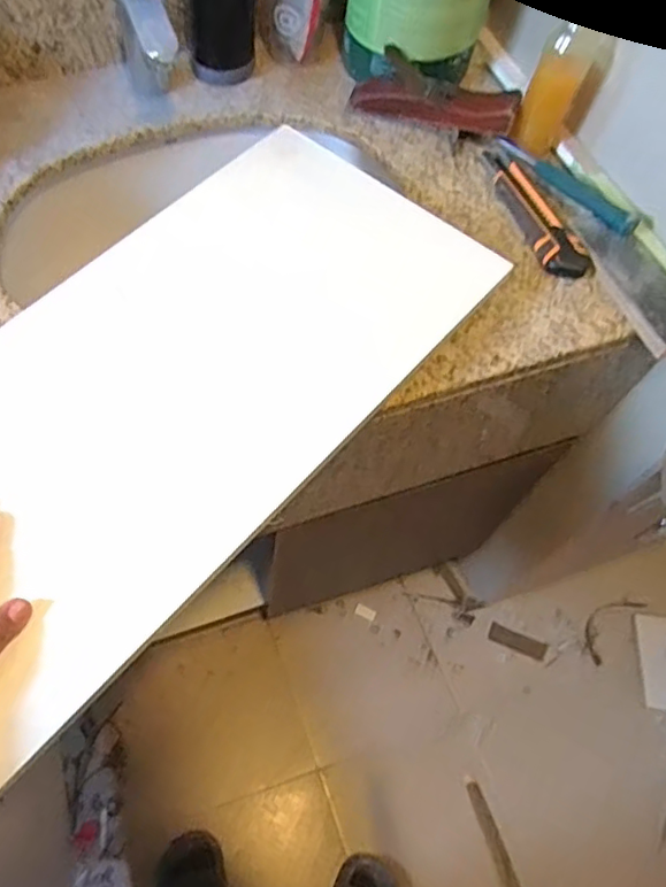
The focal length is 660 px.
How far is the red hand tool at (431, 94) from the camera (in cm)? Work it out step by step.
Opposite edges: (357, 85), (507, 134)
Actual span across the line of sight: about 18.7 cm
Span in pixels = sqrt((507 - 357)^2 + (134 - 85)^2) = 158 px
Distance from the camera = focal length * actual span / span in pixels = 660 * 18.7 / 158 = 78.1 cm
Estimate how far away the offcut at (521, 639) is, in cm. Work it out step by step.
Opposite edges: (488, 630), (545, 654)
Actual span across the line of sight: about 12.8 cm
Span in pixels = sqrt((545 - 488)^2 + (654 - 630)^2) = 62 px
Distance from the camera = focal length * actual span / span in pixels = 660 * 12.8 / 62 = 136.3 cm
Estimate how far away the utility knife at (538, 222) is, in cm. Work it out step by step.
Opposite edges: (484, 150), (579, 278)
Actual span across the line of sight: about 17.6 cm
Span in pixels = sqrt((579 - 484)^2 + (278 - 150)^2) = 159 px
Distance from the camera = focal length * actual span / span in pixels = 660 * 17.6 / 159 = 73.1 cm
